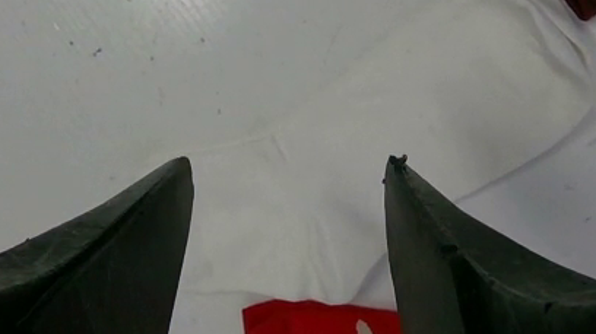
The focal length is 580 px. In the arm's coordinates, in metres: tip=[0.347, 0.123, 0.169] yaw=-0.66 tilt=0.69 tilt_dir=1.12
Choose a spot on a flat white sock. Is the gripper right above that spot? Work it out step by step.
Flat white sock: at (412, 136)
Going straight down, the gripper lands at: (350, 78)
Gap right in the image ≈ 0.033 m
Gap up in the image ≈ -0.030 m
Image right, in the arm's axes = (cos(yaw), sin(yaw)) = (cos(-0.66), sin(-0.66)) = (0.790, -0.613)
Image up, in the arm's axes = (-sin(yaw), cos(yaw)) = (0.613, 0.790)
Move = gap right × image right + gap up × image up = 0.033 × (0.790, -0.613) + (-0.030) × (0.613, 0.790) = (0.008, -0.044) m
Target = tip + move = (0.347, 0.123) + (0.008, -0.044) = (0.355, 0.079) m
Length of the move = √(0.008² + (-0.044)²) = 0.045 m
Lined up (within 0.02 m)? 0.045 ≥ 0.02, so no
